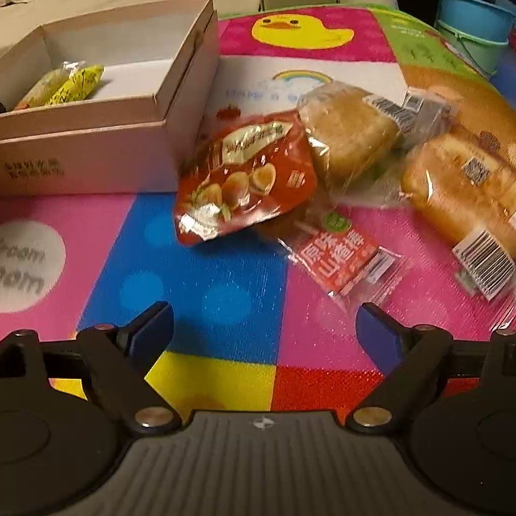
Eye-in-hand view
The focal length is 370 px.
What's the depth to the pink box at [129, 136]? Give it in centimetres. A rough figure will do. about 18cm
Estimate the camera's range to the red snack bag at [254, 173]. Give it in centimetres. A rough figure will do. about 18cm
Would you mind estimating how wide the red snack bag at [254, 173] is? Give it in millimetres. about 74mm
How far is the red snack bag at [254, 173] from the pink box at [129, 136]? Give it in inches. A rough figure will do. about 3in
